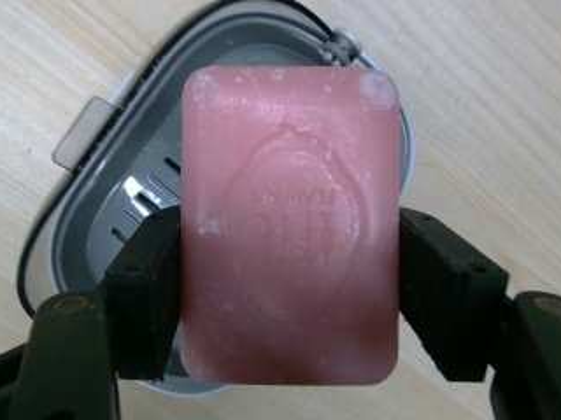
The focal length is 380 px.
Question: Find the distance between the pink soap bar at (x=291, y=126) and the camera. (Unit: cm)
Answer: 8.1 cm

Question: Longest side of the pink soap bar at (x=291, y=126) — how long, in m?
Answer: 0.069 m

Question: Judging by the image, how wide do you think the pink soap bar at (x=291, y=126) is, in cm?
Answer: 4.7 cm

